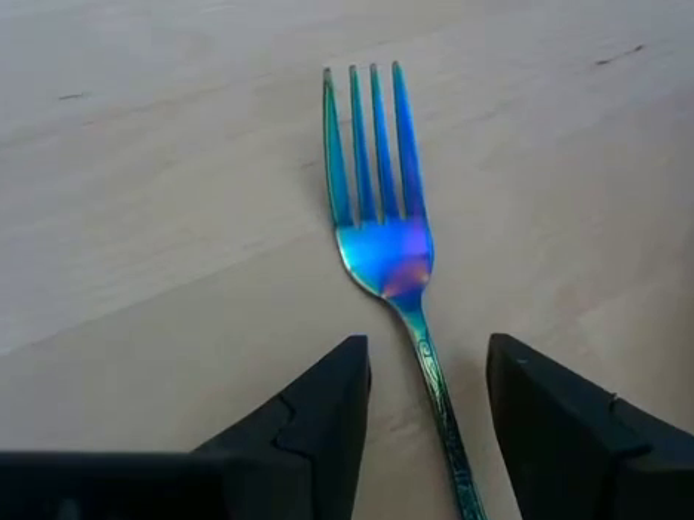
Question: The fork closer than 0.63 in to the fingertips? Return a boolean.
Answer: false

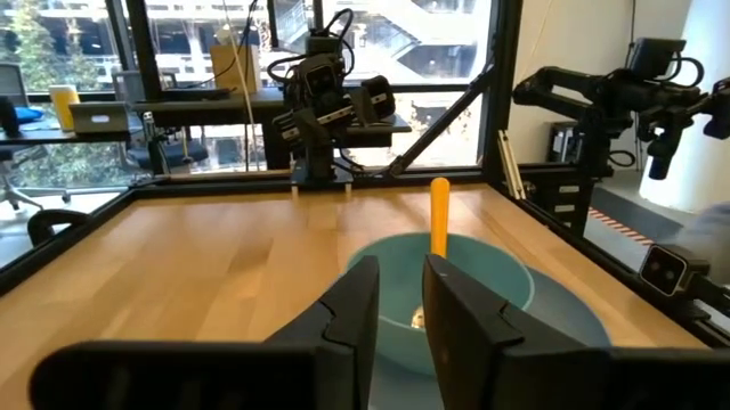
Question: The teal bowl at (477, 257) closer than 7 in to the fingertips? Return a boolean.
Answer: false

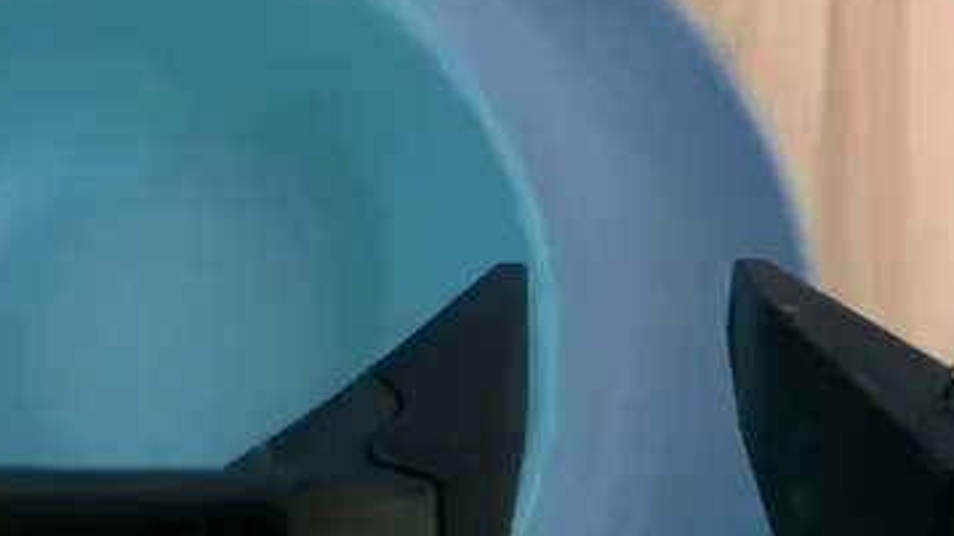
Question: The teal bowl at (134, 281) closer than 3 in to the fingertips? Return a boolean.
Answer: false

